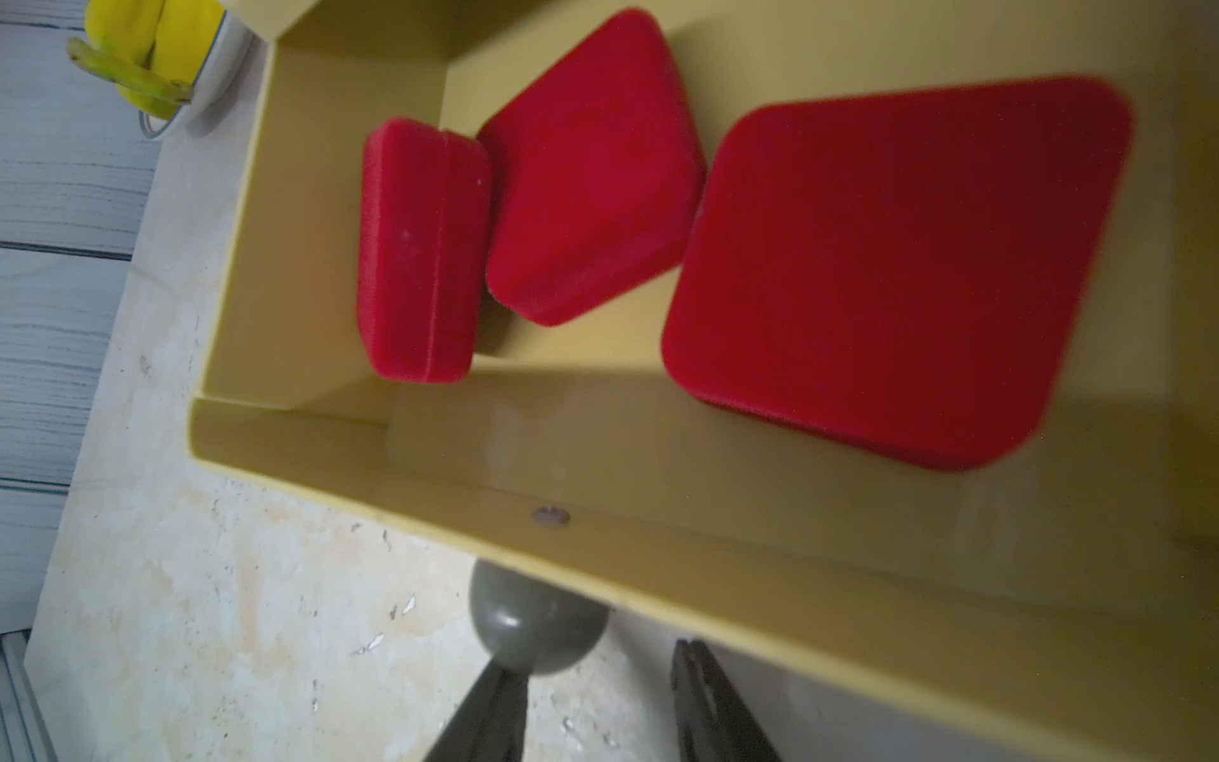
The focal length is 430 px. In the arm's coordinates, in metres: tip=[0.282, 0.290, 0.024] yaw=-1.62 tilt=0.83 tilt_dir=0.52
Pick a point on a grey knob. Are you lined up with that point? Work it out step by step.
Grey knob: at (538, 628)
Going straight down, the gripper lands at: (630, 634)
Gap right in the picture ≈ 0.003 m
Gap up in the picture ≈ 0.010 m
Picture right, in the arm's axes = (cos(yaw), sin(yaw)) = (cos(-1.62), sin(-1.62)) = (-0.049, -0.999)
Picture up, in the arm's axes = (-sin(yaw), cos(yaw)) = (0.999, -0.049)
Move = gap right * picture right + gap up * picture up = 0.003 * (-0.049, -0.999) + 0.010 * (0.999, -0.049) = (0.010, -0.003) m
New position = tip + move = (0.282, 0.290) + (0.010, -0.003) = (0.292, 0.287) m
Length of the move = sqrt(0.010^2 + (-0.003)^2) = 0.010 m
Lined up (within 0.02 m)? 0.010 < 0.02, so yes
